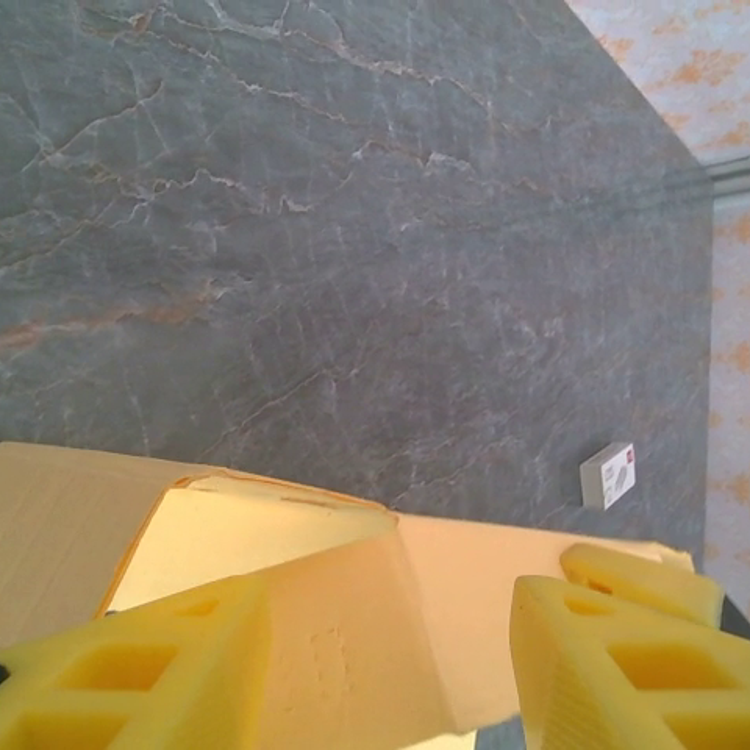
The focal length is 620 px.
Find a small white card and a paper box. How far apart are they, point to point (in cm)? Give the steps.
Small white card: at (611, 472), depth ≈ 40.9 cm
Paper box: at (358, 641), depth ≈ 10.3 cm
Offset in the image plane ≈ 15.9 cm
Depth offset = 40.9 - 10.3 = 30.6 cm
Total distance = √(offset in the image plane² + depth offset²) = √(15.9² + 30.6²) = 34.5 cm
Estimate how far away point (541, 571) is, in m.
0.147
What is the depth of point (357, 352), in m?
0.255
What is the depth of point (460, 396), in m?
0.308
